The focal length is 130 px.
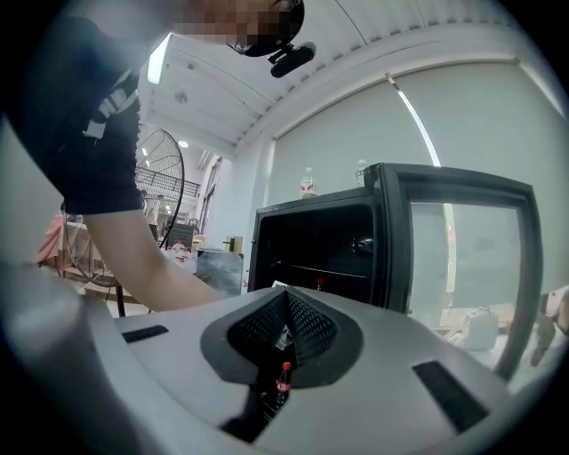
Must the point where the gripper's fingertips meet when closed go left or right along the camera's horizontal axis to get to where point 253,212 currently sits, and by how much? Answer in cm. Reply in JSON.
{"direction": "left", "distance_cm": 44.3}

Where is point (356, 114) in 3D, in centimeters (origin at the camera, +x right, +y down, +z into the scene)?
(70.2, -111.6, 105.4)

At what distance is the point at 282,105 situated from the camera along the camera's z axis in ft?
5.109

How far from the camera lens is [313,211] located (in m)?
0.305

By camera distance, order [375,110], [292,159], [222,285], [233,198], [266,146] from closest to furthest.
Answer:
[375,110], [222,285], [292,159], [266,146], [233,198]

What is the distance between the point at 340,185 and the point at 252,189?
1207 mm

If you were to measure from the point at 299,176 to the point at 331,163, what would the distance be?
16.24 inches

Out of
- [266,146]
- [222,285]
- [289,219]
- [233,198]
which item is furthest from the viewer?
[233,198]

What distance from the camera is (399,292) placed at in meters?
0.119

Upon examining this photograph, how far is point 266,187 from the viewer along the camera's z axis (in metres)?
1.912

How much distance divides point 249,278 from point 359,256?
34.4 cm

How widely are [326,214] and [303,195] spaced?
10.82 inches

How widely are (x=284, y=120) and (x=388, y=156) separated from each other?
64.01 inches

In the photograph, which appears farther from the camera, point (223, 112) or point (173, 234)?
point (173, 234)

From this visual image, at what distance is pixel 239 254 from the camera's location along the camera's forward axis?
154.4 cm

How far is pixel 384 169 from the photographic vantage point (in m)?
0.152

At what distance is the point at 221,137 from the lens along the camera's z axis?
8.024 ft

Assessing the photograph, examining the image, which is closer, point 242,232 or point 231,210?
point 242,232

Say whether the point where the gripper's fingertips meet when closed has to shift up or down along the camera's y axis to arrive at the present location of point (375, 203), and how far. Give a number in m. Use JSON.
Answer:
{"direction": "up", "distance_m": 0.086}

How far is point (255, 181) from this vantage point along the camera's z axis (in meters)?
1.810

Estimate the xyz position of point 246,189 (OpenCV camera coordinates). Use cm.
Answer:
(-61.3, -50.1, 193.2)

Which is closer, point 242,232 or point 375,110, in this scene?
point 375,110

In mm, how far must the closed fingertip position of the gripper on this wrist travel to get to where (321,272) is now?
264

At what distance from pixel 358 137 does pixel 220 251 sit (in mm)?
1830

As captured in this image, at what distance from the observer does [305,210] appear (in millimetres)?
316

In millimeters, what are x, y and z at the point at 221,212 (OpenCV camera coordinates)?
(-1378, -213, 2637)

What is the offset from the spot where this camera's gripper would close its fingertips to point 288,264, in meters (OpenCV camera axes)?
(0.010, 0.086, 0.329)
